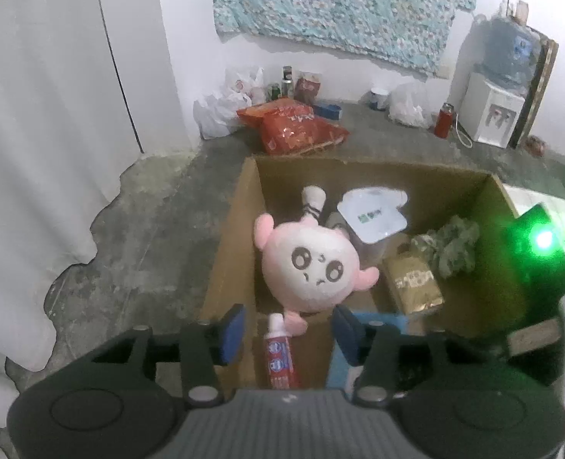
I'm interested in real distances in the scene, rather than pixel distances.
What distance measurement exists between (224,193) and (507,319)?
988 millimetres

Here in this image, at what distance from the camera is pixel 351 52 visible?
50.55 inches

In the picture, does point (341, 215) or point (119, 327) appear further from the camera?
point (119, 327)

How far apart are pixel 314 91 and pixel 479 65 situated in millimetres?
982

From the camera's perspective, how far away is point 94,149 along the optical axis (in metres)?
0.921

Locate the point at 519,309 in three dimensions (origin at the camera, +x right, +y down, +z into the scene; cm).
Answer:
(23.7, 7.8, 20.6)

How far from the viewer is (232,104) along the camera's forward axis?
1.215m

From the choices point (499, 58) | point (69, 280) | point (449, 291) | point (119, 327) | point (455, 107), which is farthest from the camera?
point (455, 107)

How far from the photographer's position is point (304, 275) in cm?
26.2

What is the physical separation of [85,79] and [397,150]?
135.4 cm

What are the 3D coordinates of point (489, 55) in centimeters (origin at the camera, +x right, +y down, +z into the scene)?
(109.4, -94.3, 100.9)

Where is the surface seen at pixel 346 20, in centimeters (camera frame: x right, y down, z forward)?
(31.6, -107.0, 115.3)

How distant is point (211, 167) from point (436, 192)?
1.013m

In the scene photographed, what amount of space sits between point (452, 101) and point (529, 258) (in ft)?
5.270

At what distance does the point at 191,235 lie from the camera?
0.946 meters

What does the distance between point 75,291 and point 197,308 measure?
1.595ft

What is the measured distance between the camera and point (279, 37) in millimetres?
1281

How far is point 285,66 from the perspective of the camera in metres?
1.372

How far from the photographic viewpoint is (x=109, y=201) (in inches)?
42.17

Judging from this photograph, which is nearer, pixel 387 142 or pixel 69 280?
pixel 69 280

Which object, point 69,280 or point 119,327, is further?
point 69,280

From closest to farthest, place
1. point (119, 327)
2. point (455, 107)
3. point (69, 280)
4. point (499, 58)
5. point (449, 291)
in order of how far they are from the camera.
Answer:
point (449, 291), point (119, 327), point (69, 280), point (499, 58), point (455, 107)

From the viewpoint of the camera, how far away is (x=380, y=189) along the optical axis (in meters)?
0.319
